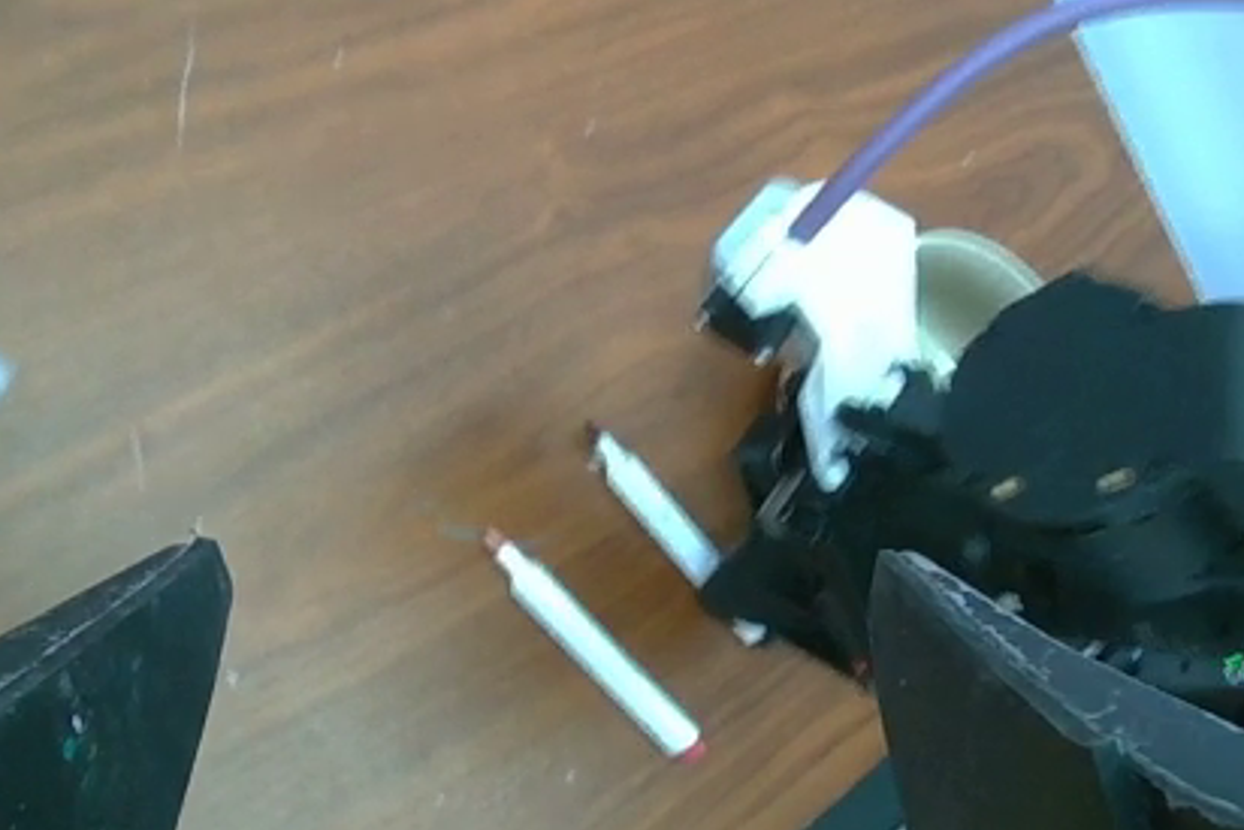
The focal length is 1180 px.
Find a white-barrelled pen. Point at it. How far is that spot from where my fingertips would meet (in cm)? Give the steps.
Where the fingertips would meet: at (542, 575), depth ≈ 14.8 cm
White-barrelled pen: at (538, 596), depth ≈ 40.9 cm
Forward = object depth - fingertip depth = 40.9 - 14.8 = 26.1 cm
Right of the fingertips ≈ -1.6 cm
Down from the fingertips ≈ 5.0 cm
Distance = √(forward² + right² + down²) = √(26.1² + (-1.6)² + 5.0²) = 26.6 cm
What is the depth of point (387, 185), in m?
0.423
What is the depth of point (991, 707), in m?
0.102
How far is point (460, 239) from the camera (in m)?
0.434
